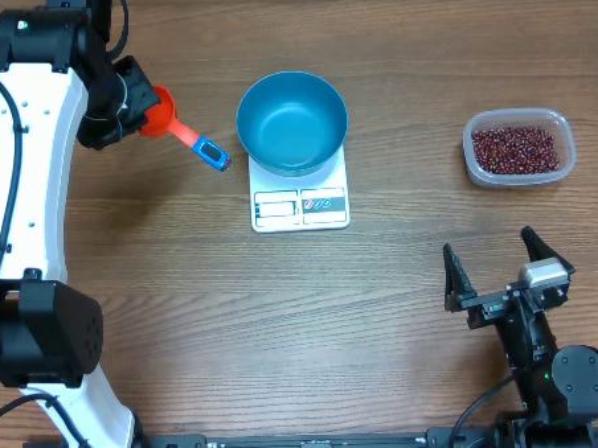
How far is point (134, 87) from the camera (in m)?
0.679
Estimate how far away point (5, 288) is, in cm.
46.2
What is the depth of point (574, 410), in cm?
57.4
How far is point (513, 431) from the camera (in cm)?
65.9
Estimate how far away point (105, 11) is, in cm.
59.8
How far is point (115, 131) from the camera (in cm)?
68.0
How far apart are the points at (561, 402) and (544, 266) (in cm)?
19.8
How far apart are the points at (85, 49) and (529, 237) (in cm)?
54.7
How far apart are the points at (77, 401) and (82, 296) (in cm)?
12.3
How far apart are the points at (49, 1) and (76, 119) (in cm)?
13.6
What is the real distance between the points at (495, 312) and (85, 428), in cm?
45.3
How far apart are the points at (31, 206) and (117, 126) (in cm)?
23.9
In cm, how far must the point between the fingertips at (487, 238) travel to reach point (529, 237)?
5.0
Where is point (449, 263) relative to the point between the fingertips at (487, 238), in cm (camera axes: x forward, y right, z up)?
-0.3, -4.8, -3.1
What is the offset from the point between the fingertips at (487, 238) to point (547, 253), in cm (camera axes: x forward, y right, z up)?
-3.6, 5.8, -1.5
